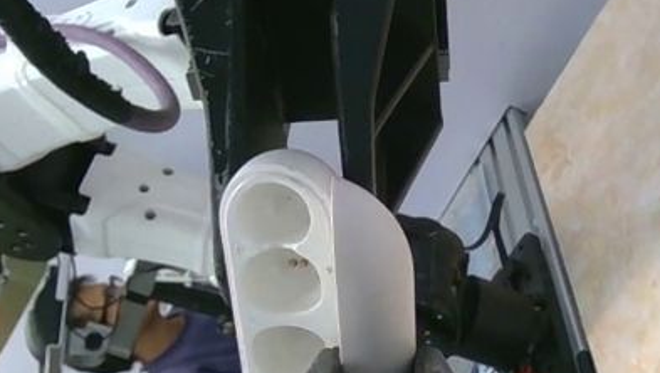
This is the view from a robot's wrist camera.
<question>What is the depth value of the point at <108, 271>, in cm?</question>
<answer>90.4 centimeters</answer>
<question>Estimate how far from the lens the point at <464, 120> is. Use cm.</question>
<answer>79.4 centimeters</answer>
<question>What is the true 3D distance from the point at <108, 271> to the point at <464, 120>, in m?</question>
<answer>0.463 meters</answer>
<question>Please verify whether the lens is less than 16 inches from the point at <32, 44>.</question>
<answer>Yes</answer>
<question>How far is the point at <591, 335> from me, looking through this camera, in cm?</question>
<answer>47.6 centimeters</answer>
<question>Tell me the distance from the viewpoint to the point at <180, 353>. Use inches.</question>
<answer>66.2 inches</answer>
